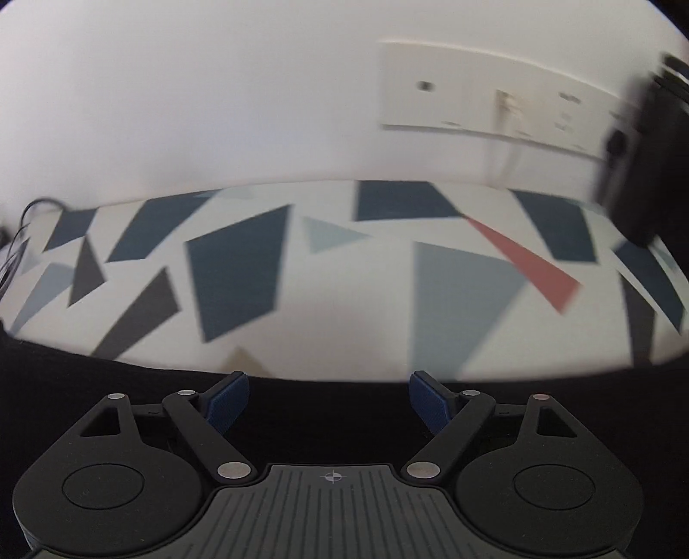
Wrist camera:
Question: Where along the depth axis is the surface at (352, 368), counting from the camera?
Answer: Around 0.20 m

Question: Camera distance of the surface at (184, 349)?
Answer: Around 0.21 m

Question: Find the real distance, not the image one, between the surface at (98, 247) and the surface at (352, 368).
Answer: Around 0.32 m

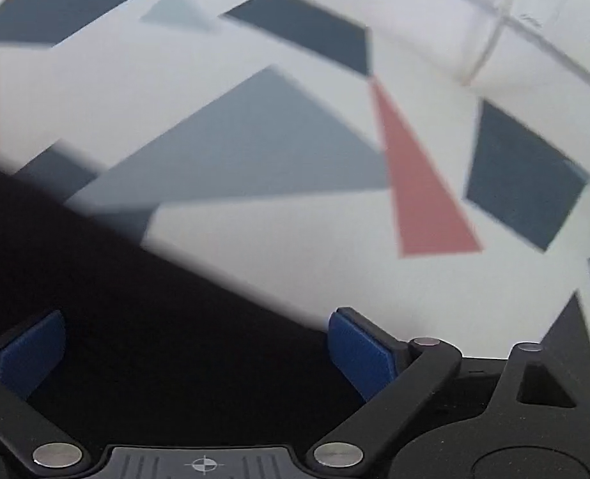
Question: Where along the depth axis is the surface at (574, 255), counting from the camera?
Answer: Around 0.26 m

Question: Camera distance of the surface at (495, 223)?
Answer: Around 0.26 m

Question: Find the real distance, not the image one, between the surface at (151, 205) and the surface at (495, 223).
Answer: Around 0.19 m

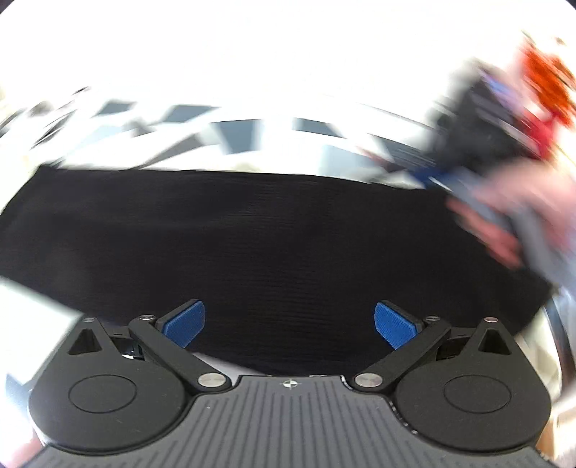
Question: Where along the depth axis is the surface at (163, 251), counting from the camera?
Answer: Around 0.23 m

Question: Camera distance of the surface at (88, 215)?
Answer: Around 0.24 m

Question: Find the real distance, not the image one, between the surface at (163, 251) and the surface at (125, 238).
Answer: Around 0.05 m

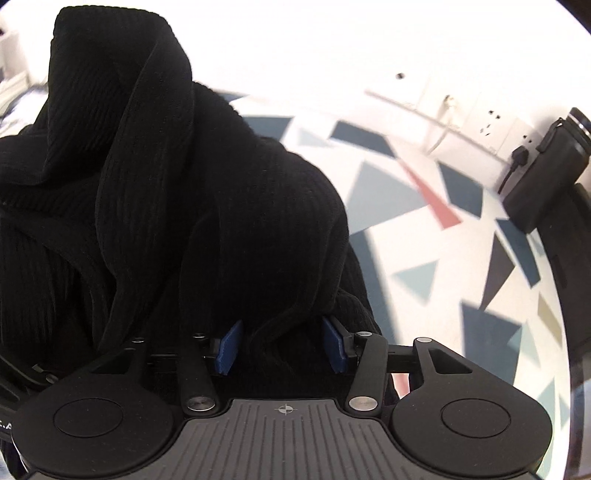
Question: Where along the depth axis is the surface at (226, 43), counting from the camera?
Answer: Around 0.33 m

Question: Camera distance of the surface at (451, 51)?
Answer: Around 0.25 m

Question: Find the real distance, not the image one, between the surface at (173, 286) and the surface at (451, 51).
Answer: Around 0.44 m

